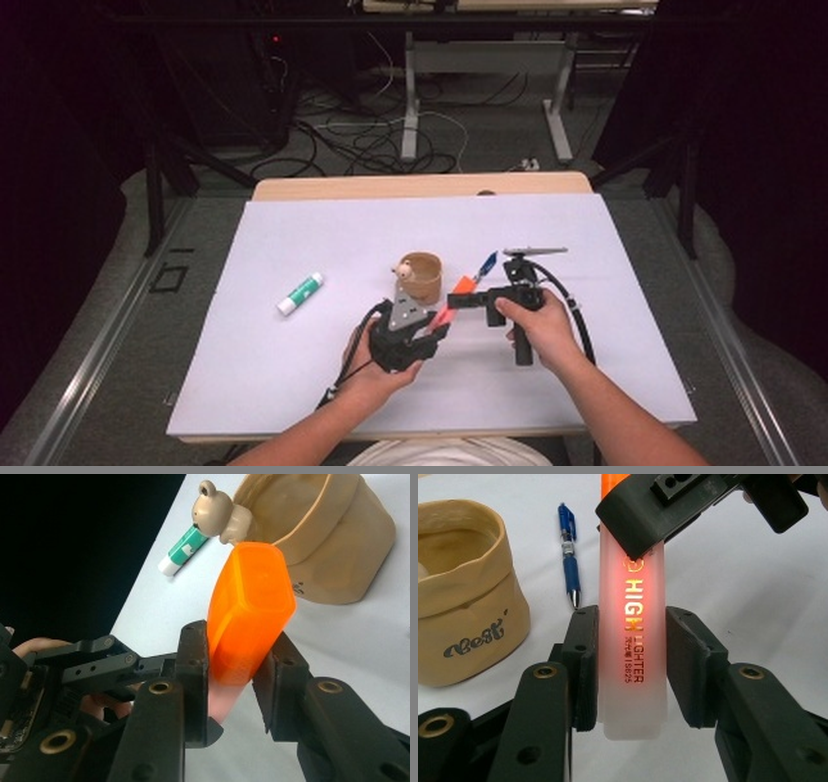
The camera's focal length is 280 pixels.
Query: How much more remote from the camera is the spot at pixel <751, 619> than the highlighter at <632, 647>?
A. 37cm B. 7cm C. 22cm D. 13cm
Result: D. 13cm
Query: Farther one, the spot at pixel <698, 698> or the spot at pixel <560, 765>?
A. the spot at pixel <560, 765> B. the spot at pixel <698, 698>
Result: B. the spot at pixel <698, 698>
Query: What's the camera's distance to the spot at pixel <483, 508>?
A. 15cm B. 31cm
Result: A. 15cm
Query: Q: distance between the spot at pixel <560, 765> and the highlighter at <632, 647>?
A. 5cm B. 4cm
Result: A. 5cm
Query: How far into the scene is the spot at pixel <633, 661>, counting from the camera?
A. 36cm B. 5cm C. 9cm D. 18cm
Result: C. 9cm
